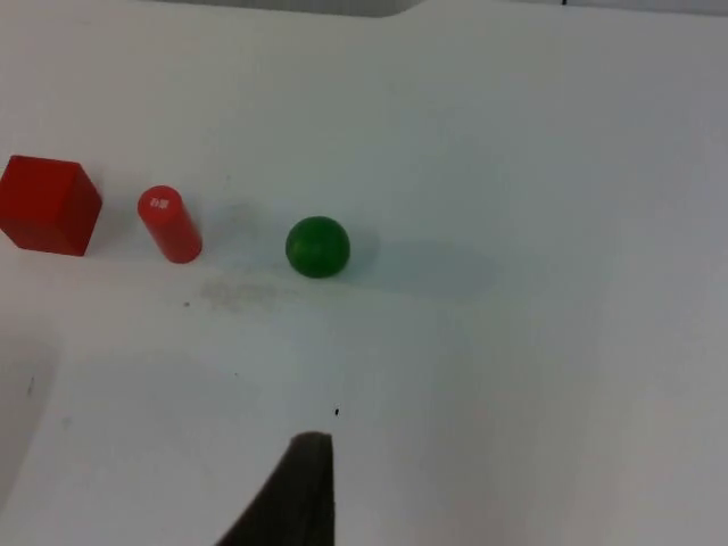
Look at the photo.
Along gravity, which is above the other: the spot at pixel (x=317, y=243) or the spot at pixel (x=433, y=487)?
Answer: the spot at pixel (x=317, y=243)
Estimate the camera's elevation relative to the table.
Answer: 17.4 inches
